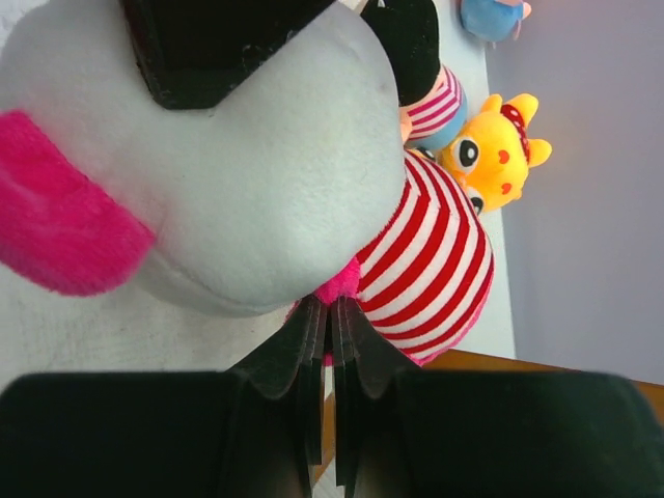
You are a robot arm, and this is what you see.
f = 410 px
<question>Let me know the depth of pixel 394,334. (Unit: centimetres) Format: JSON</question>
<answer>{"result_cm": 15.8}</answer>
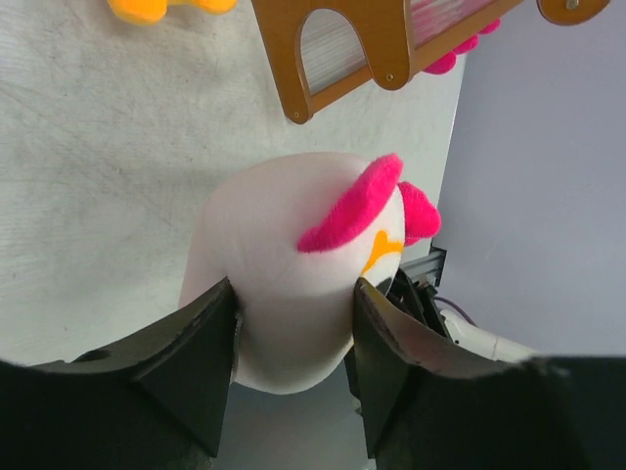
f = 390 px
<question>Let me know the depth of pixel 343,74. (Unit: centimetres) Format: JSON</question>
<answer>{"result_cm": 49.2}</answer>
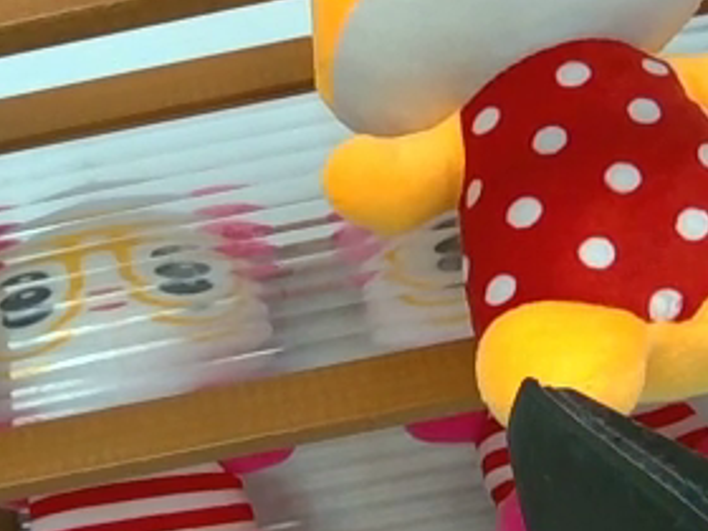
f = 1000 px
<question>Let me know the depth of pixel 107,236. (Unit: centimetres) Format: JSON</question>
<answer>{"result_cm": 35.8}</answer>
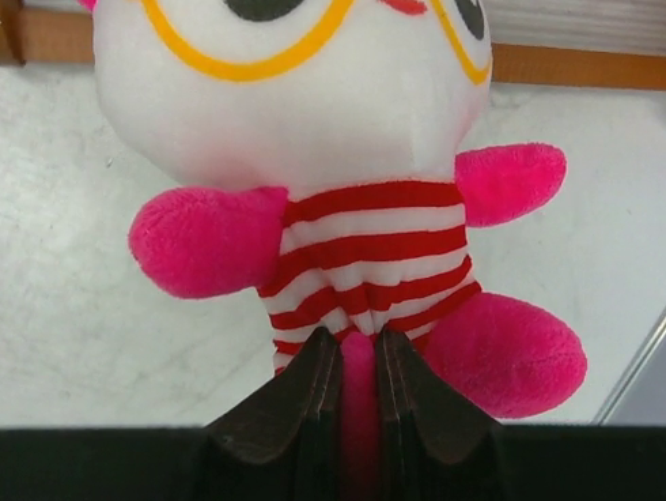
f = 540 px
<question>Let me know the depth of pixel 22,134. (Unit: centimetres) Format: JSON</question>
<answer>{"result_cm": 25.9}</answer>
